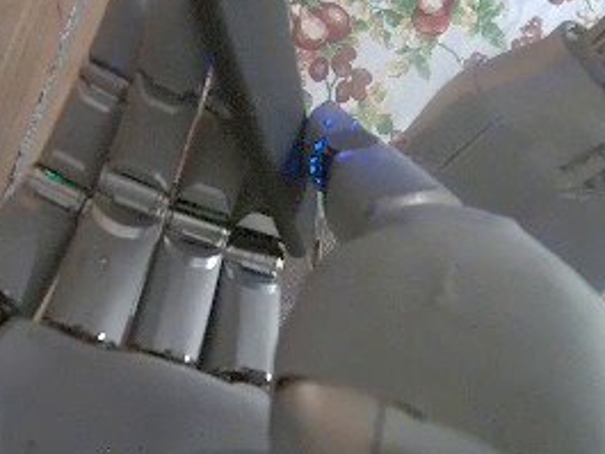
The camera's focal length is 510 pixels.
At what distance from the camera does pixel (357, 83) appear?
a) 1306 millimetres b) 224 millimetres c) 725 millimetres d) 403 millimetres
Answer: c) 725 millimetres
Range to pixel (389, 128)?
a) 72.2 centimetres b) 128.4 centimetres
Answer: a) 72.2 centimetres
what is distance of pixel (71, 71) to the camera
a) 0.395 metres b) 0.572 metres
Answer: a) 0.395 metres
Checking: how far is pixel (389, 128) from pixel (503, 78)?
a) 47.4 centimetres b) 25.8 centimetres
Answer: a) 47.4 centimetres
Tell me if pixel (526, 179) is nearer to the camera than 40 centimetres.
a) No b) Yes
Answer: b) Yes
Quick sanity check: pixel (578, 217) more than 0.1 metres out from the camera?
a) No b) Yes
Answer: b) Yes
